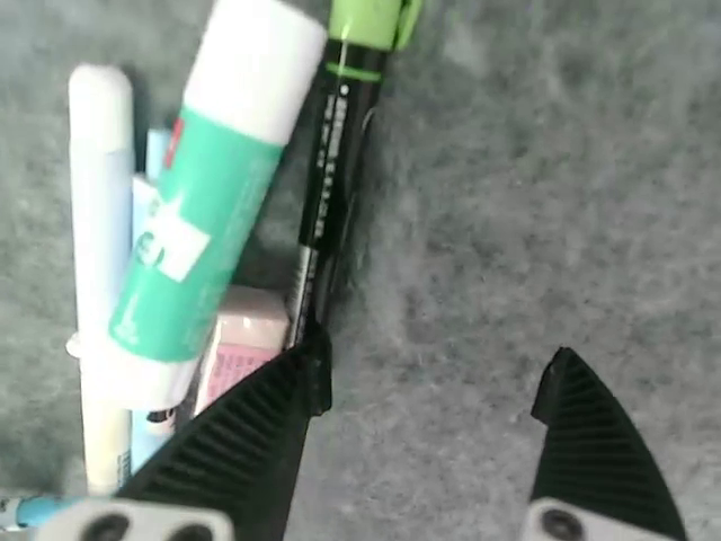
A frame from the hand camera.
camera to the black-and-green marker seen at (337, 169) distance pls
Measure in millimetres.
108 mm
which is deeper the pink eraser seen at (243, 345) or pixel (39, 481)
pixel (39, 481)
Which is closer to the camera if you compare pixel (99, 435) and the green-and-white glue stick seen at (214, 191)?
the green-and-white glue stick seen at (214, 191)
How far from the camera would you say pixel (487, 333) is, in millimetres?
130 mm
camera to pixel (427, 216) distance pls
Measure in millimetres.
119 mm
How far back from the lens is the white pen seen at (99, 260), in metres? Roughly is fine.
0.12 m
